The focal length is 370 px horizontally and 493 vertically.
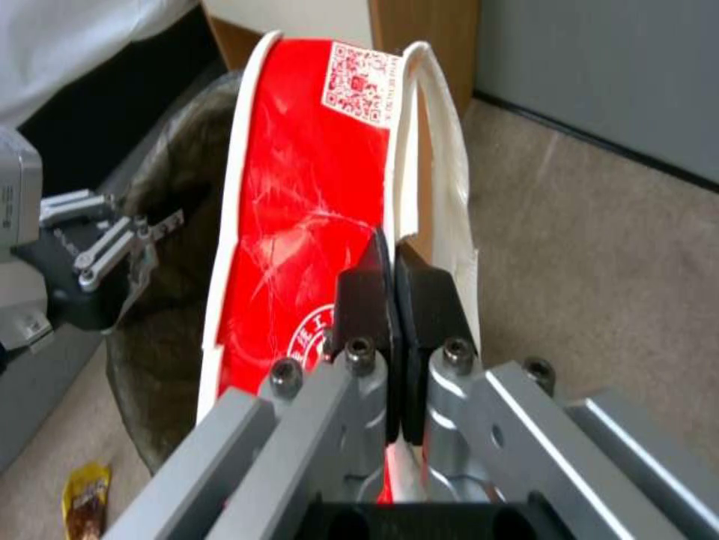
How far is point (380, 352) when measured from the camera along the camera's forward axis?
0.317 ft

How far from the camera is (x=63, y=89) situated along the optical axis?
443mm

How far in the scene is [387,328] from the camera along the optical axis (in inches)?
4.00

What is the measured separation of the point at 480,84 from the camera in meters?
0.694

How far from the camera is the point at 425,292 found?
11.1 centimetres

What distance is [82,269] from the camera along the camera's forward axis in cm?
19.9
